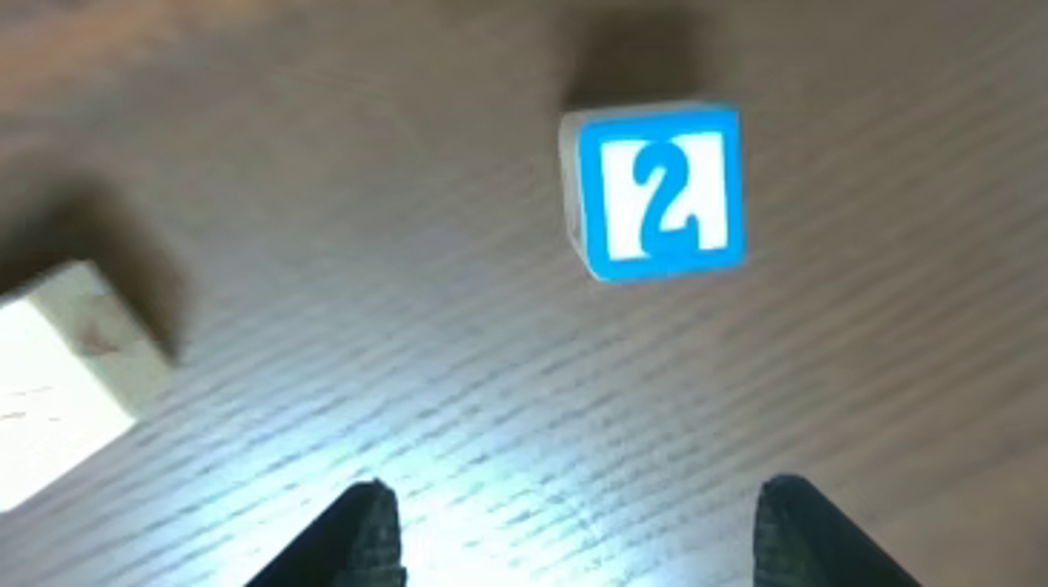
Prompt: Quick one: in the image, is the blue-edged block at (648,156) down or up from the white block at (32,387)?
Response: up

Prompt: in the frame, does the white block at (32,387) sit left or right of the blue-edged block at (648,156)?
Response: left

Prompt: Does the blue-edged block at (648,156) measure narrower than 2 cm? Return a boolean.
Response: False

